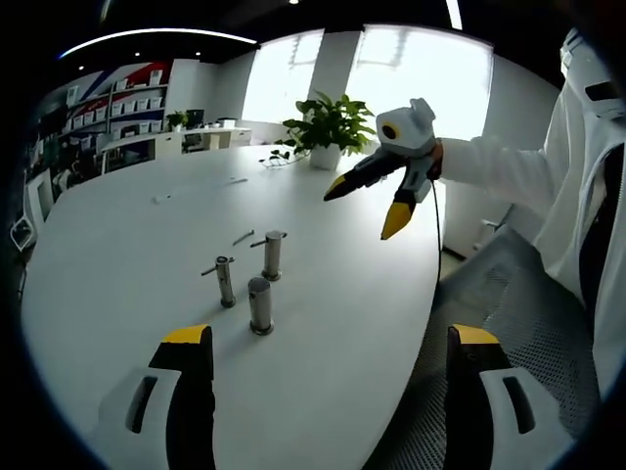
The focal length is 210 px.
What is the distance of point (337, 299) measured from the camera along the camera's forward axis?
0.26 metres

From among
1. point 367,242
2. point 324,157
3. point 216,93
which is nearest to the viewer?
point 367,242

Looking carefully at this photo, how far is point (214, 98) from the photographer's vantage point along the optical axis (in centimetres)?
377.1

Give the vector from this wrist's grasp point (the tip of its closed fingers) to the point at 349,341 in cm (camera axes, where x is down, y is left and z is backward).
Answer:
(5.3, -2.3, -9.2)

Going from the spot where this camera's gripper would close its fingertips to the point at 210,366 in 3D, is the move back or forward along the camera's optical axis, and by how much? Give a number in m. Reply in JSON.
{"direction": "back", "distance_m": 0.044}

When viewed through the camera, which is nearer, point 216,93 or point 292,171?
point 292,171

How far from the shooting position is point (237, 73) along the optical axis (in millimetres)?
3180

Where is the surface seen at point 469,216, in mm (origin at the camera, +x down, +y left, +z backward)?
(-258, -1641, -1960)

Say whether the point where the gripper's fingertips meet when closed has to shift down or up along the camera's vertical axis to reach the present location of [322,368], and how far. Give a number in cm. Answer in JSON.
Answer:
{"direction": "down", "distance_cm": 6.7}

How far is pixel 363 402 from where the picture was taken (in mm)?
146

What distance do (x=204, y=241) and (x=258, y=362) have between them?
222 millimetres

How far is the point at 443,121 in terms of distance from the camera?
1.81 m

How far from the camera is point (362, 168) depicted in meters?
0.30

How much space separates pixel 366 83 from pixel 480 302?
2840mm

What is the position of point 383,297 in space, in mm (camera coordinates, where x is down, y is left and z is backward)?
(82, -82, -278)

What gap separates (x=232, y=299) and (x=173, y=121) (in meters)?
3.38

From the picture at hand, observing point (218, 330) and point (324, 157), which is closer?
point (218, 330)

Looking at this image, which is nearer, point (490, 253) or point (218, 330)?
point (218, 330)

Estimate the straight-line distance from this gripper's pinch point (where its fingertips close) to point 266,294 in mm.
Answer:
76

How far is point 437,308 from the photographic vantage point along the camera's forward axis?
0.29m

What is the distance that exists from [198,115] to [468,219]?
4338 millimetres

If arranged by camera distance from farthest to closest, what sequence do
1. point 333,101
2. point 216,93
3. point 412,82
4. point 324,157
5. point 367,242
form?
point 216,93
point 333,101
point 412,82
point 324,157
point 367,242

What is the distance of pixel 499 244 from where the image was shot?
23.4 cm

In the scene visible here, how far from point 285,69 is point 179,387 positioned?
403.3cm

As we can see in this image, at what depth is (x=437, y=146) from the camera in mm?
253

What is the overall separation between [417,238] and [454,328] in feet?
1.35

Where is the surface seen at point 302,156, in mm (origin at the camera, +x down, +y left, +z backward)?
(-446, 124, -1044)
